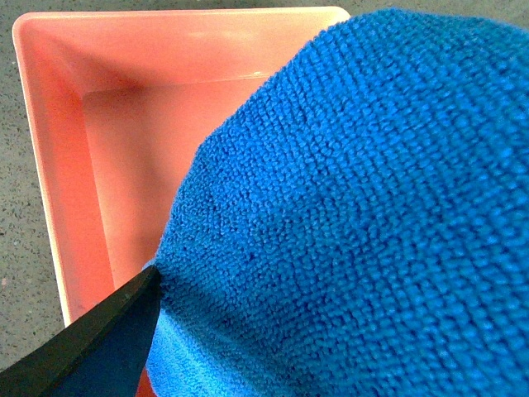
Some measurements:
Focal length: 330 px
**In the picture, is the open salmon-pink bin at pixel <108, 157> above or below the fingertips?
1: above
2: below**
1

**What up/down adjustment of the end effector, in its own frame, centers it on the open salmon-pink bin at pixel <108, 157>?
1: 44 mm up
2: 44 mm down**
2

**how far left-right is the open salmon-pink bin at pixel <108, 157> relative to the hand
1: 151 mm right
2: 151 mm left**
2

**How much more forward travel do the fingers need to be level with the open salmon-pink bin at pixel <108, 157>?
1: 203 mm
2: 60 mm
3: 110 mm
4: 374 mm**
1

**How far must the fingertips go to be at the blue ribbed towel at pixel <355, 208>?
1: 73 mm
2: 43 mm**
2

